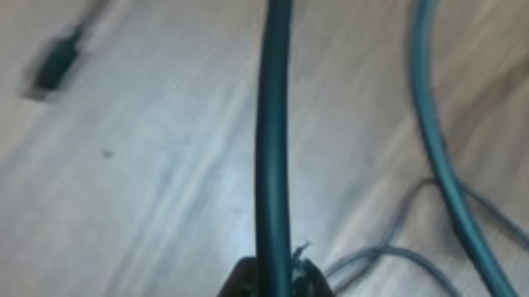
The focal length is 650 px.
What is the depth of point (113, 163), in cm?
44.2
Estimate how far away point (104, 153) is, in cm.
44.4
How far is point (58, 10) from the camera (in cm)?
47.7
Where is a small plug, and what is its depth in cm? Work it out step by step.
Location: (52, 72)
Edges: (34, 98), (79, 28)
Size in the image = sqrt((79 - 34)^2 + (98 - 28)^2) = 83 px
Real size ≈ 5.9 cm
Depth = focal length * real size / size in the image = 650 * 5.9 / 83 = 46.2 cm
